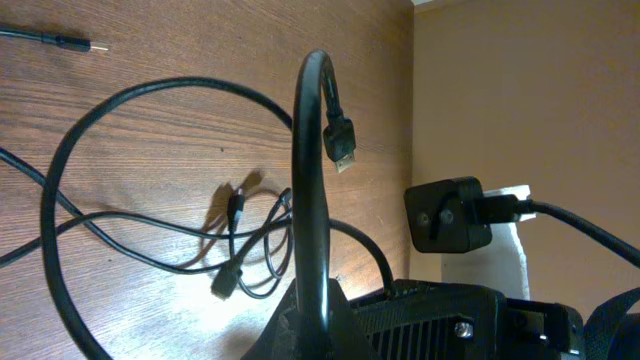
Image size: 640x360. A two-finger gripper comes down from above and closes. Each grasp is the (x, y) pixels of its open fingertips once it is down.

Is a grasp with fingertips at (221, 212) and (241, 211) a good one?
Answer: Yes

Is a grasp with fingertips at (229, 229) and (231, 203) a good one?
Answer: No

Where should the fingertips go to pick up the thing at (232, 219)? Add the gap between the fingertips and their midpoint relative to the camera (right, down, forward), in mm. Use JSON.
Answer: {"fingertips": [[215, 192], [246, 224]], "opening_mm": 64, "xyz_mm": [-107, 34, 391]}

